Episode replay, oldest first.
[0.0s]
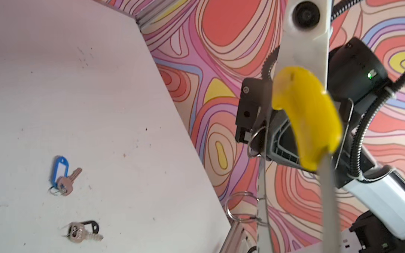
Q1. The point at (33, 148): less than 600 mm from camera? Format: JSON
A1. {"value": true}

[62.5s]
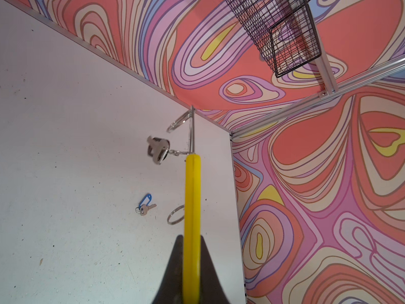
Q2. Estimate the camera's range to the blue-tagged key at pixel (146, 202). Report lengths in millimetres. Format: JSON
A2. {"value_mm": 468}

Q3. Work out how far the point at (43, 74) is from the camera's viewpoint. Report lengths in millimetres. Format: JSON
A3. {"value_mm": 361}

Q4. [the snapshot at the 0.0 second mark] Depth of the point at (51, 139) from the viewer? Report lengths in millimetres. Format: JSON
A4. {"value_mm": 410}

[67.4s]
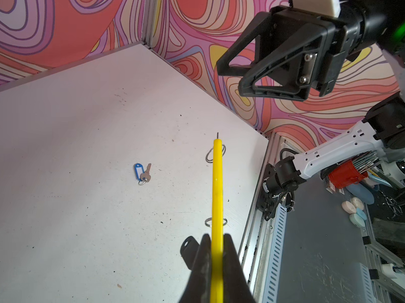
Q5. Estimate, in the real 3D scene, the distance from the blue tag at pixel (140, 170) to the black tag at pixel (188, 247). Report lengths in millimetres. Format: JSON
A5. {"value_mm": 222}

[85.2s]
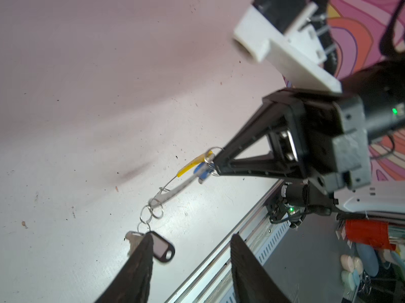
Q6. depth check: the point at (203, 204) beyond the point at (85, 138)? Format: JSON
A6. {"value": true}

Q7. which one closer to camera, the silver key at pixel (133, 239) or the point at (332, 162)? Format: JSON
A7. {"value": "point at (332, 162)"}

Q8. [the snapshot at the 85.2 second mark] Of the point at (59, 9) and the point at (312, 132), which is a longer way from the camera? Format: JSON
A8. {"value": "point at (59, 9)"}

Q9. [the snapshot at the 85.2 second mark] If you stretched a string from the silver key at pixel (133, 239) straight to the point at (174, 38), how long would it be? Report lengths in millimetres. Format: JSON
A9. {"value_mm": 414}

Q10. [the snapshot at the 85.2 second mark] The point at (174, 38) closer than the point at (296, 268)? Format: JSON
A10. {"value": true}

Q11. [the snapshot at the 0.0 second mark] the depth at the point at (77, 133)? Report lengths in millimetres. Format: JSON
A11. {"value_mm": 456}

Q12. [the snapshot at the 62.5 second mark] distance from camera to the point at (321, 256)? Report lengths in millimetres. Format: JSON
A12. {"value_mm": 614}

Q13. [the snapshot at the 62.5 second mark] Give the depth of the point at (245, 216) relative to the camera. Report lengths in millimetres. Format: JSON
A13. {"value_mm": 830}

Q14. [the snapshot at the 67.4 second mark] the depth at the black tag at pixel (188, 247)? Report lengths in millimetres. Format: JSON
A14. {"value_mm": 404}

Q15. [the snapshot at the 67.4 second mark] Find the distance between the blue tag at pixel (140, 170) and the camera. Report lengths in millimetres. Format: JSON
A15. {"value_mm": 472}

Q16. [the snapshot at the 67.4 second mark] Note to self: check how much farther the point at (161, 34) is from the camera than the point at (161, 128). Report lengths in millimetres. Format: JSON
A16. {"value_mm": 213}

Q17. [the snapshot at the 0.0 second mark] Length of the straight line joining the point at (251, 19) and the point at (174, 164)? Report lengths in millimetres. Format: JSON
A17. {"value_mm": 483}

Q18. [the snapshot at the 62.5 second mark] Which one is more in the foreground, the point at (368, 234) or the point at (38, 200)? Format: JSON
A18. {"value": "point at (38, 200)"}

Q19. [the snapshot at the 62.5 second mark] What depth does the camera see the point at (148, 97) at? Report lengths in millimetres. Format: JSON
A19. {"value_mm": 574}

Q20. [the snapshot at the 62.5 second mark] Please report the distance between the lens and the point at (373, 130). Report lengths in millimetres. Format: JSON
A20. {"value_mm": 609}

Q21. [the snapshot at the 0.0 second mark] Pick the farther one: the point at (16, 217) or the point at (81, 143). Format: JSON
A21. {"value": "point at (81, 143)"}

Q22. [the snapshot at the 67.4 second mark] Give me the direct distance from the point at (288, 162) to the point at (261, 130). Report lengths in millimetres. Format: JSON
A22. {"value_mm": 375}

